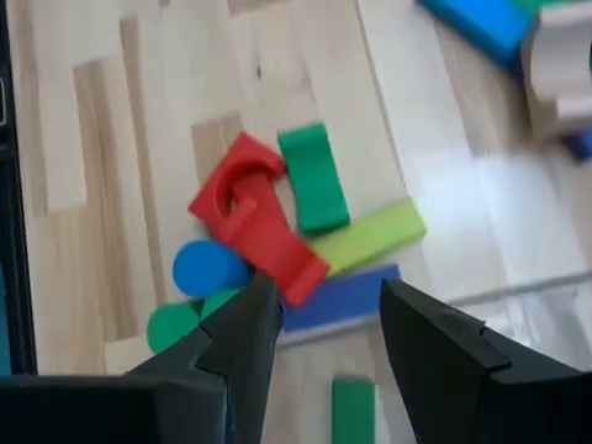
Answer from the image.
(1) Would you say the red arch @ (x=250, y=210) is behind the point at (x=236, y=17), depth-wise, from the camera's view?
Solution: no
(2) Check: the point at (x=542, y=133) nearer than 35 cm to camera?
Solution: yes
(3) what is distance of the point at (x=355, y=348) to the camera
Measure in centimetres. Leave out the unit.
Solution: 24.3
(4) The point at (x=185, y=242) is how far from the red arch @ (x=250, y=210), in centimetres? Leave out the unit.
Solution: 7.5
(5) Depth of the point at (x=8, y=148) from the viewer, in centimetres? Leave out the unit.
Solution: 30.6
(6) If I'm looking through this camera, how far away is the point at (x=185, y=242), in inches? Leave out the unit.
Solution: 10.7
